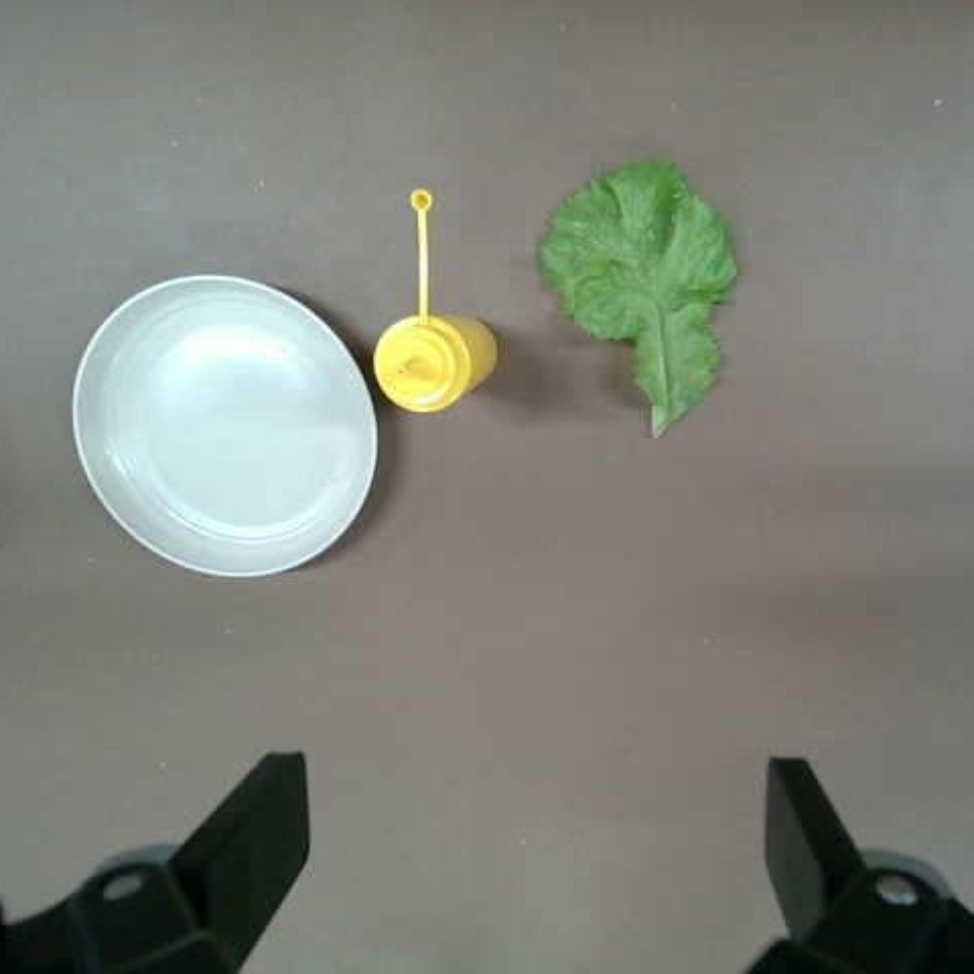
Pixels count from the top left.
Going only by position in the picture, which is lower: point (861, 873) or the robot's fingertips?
In the picture, point (861, 873) appears lower than the robot's fingertips.
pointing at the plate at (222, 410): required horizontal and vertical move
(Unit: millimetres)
Move 236 mm left and 71 mm up to align with the plate.
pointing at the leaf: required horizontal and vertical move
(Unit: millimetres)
Move 41 mm right and 169 mm up to align with the leaf.
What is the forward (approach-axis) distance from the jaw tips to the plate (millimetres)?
Roughly 374 mm.
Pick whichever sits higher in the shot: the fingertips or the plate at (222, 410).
The plate at (222, 410) is higher in the shot.
